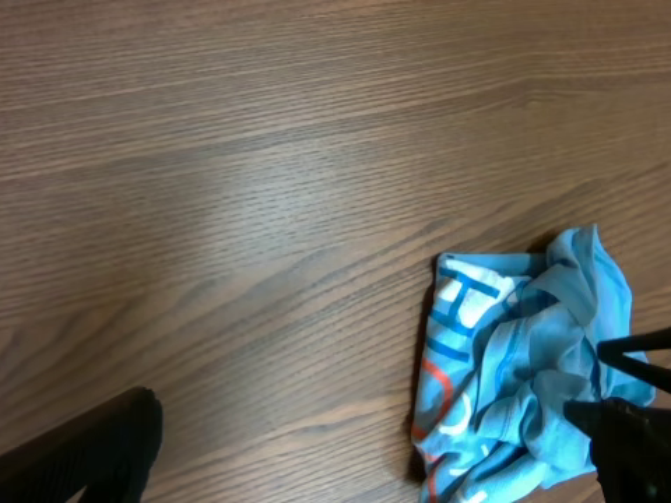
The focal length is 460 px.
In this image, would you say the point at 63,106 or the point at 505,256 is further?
the point at 505,256

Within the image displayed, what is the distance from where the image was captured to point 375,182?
0.357m

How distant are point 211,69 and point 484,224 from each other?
9.61 inches

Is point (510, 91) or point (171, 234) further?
point (510, 91)

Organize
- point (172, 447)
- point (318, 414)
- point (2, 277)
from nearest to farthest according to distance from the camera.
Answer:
point (2, 277)
point (172, 447)
point (318, 414)

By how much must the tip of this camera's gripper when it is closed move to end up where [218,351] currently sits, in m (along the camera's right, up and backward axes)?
(-0.090, -0.037, -0.235)

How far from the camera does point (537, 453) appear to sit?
289 millimetres

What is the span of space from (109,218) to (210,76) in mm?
119

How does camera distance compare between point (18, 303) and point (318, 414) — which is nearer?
point (18, 303)

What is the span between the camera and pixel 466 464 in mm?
311

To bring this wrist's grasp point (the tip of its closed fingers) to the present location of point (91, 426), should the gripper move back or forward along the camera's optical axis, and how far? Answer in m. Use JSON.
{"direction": "back", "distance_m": 0.017}

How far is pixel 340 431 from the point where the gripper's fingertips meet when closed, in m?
0.276

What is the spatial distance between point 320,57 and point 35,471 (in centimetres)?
33.3

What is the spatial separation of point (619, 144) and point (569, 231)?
125 mm

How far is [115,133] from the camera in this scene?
314 millimetres

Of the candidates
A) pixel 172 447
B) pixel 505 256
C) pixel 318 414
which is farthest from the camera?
pixel 505 256

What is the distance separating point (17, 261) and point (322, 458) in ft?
0.806

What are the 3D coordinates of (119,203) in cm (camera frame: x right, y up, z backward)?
(-14.2, 3.2, -31.5)

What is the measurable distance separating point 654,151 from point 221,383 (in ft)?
1.499

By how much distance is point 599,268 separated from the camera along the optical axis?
1.189ft

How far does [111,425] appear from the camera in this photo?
0.083m

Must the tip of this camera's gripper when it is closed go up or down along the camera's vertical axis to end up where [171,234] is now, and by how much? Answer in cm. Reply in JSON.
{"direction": "up", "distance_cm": 4.6}

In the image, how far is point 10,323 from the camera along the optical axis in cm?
30.1

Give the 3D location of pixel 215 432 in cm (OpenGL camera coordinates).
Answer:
(-8.4, -12.8, -32.9)

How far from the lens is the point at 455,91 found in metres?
0.373

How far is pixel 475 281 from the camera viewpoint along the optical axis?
0.337m

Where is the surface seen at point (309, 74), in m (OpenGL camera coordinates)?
(-0.019, 0.133, -0.344)
